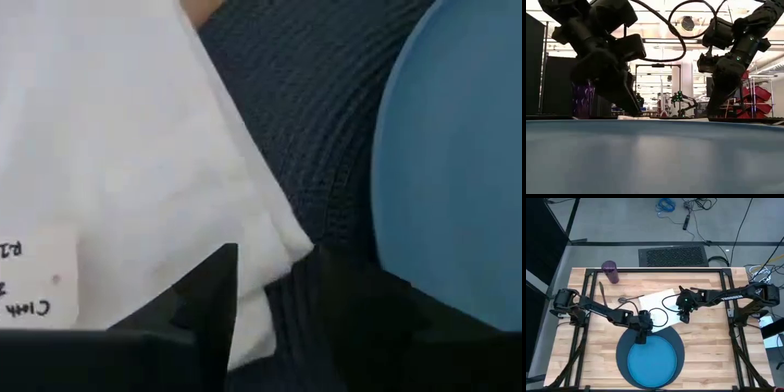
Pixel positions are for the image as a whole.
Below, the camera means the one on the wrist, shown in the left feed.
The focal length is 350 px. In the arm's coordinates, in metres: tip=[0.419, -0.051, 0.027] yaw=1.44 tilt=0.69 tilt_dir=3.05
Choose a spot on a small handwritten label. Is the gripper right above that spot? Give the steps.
Small handwritten label: pixel (0, 284)
Going straight down, the gripper lands at: (277, 272)
Offset right in the picture ≈ -0.096 m
Offset up in the picture ≈ -0.006 m
Picture right, in the arm's axes = (cos(yaw), sin(yaw)) = (cos(1.44), sin(1.44)) = (0.130, 0.991)
Picture up, in the arm's axes = (-sin(yaw), cos(yaw)) = (-0.991, 0.130)
Move = offset right × picture right + offset up × picture up = -0.096 × (0.130, 0.991) + (-0.006) × (-0.991, 0.130) = (-0.007, -0.096) m
Goal = tip + move = (0.419, -0.051) + (-0.007, -0.096) = (0.412, -0.147) m
Length of the move = √((-0.007)² + (-0.096)²) = 0.096 m
Lined up (within 0.02 m)? 0.096 ≥ 0.02, so no
